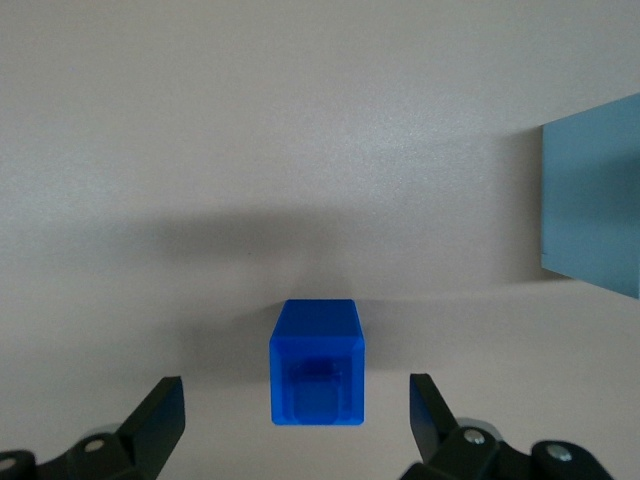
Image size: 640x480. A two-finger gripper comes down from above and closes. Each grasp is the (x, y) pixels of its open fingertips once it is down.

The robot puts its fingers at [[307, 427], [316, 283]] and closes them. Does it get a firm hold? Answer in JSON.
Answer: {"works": true}

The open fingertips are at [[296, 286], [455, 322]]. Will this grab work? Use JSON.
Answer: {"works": false, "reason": "slips"}

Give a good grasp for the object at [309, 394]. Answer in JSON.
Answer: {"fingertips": [[256, 357], [379, 357]]}

